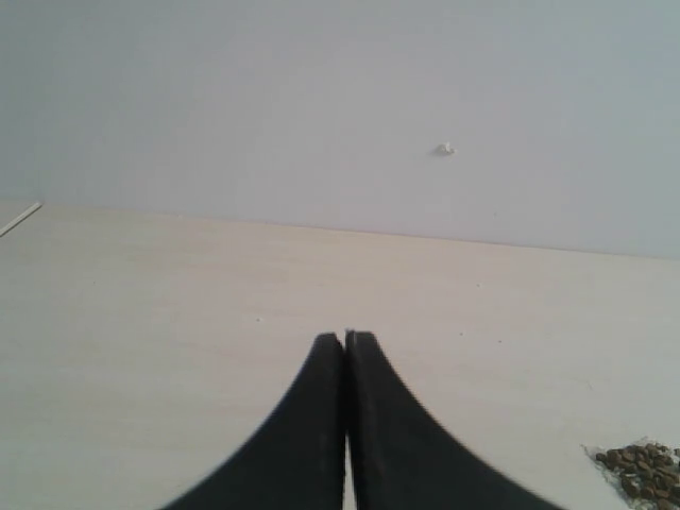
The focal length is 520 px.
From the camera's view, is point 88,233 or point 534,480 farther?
point 88,233

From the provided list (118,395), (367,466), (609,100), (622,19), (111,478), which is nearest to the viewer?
(367,466)

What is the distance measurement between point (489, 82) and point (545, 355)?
0.327 metres

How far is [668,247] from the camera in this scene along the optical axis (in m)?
0.739

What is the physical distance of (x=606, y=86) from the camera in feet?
2.089

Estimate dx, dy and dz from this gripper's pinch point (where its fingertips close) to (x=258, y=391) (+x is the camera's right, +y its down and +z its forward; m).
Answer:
(-0.067, 0.099, 0.310)

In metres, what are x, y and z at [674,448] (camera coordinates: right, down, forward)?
(0.264, 0.171, 0.414)

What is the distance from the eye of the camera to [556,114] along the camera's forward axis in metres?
0.654

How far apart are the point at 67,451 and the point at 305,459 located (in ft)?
1.190

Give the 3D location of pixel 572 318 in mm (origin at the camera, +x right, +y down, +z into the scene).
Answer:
(257, 95, 579)

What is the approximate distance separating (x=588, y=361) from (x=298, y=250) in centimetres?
35.0

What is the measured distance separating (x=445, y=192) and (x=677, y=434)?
377 millimetres

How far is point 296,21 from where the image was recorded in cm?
60.8

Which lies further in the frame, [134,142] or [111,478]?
[134,142]

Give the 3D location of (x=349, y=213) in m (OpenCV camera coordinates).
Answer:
(0.015, -0.026, 0.726)

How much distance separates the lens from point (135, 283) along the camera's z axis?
56.5 centimetres

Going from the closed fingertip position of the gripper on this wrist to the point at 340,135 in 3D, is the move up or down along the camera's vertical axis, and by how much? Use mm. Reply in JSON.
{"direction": "up", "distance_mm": 156}

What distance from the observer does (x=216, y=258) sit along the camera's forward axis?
631 millimetres

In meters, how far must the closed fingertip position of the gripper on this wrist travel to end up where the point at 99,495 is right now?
0.294

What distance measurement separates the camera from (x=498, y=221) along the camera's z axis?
0.727 metres

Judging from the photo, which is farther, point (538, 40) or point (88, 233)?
point (88, 233)

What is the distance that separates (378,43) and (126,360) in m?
0.436

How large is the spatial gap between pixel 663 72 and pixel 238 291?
55.9 cm

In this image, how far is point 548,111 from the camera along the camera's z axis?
0.652 metres

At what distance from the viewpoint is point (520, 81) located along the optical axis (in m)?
0.636

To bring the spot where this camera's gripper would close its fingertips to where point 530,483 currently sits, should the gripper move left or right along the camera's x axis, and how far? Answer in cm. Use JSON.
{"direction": "right", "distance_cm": 13.3}

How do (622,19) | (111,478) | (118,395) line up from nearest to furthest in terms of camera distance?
(111,478)
(118,395)
(622,19)
